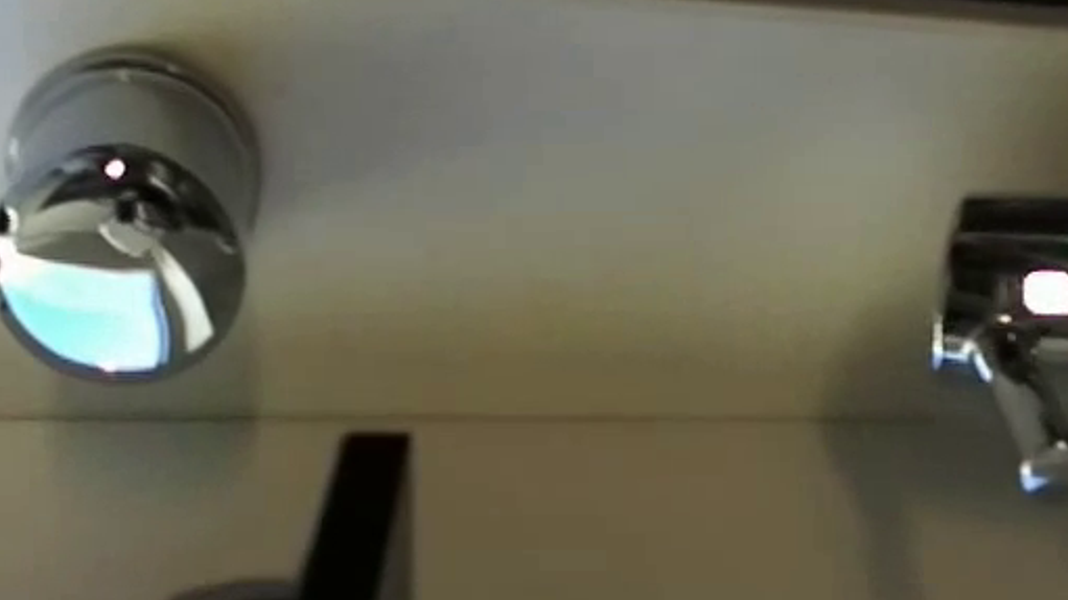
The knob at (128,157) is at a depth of 24.7 cm.
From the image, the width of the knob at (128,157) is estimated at 3.8 cm.
